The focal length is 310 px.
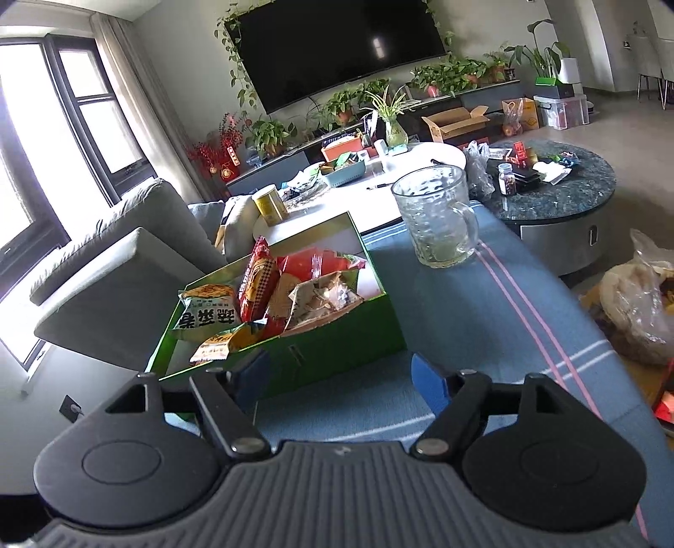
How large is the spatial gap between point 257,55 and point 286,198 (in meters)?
1.744

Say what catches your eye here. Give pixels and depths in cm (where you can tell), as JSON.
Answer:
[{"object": "dark round table", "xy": [560, 185], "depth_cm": 71.0}, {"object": "box", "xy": [319, 354], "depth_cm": 27.3}, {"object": "glass mug", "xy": [438, 215]}, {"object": "cluttered white round table", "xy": [337, 202], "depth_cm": 95.6}, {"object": "plastic bag", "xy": [635, 304]}, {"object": "grey armchair", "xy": [126, 261], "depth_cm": 50.4}]

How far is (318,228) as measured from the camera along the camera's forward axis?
1.415ft

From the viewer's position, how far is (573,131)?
5.803ft

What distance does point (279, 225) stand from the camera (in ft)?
3.287

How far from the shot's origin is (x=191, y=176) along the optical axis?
2.190 meters

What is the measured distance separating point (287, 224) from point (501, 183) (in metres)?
0.657

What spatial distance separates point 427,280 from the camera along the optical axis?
1.148ft

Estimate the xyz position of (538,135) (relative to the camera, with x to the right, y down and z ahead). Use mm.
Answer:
(1529, -1118, 1879)

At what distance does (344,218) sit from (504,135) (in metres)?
2.344

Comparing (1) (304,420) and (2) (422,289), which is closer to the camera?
(1) (304,420)

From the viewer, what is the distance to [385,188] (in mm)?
901

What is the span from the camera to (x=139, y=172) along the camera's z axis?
73.52 inches

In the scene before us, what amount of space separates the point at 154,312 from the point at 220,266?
0.219 metres

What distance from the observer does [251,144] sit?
2.258 meters

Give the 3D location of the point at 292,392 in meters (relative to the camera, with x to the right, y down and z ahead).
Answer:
(-0.049, 0.111, 0.295)

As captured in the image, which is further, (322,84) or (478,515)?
(322,84)
